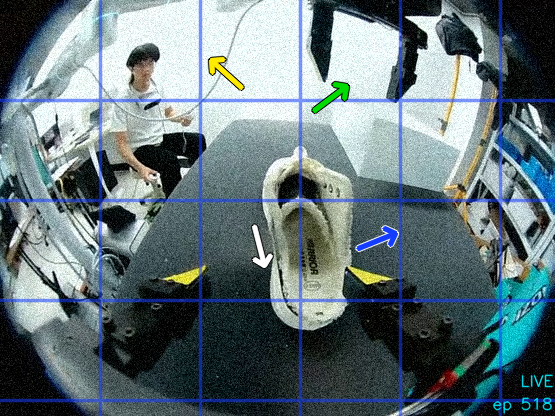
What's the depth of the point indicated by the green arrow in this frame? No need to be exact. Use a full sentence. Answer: By my estimate, the point indicated by the green arrow is 115cm from the camera.
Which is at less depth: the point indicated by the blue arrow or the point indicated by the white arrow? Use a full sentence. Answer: Of the point indicated by the blue arrow and the point indicated by the white arrow, the shallower in depth is the point indicated by the white arrow.
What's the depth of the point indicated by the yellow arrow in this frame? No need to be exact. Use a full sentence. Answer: The distance from the camera to the point indicated by the yellow arrow is 99cm.
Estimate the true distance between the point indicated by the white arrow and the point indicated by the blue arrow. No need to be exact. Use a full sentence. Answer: The point indicated by the blue arrow lies at a distance from the point indicated by the white arrow of about 22cm.
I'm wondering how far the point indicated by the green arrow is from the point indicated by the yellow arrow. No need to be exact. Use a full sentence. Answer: The point indicated by the yellow arrow and the point indicated by the green arrow are 108cm apart.
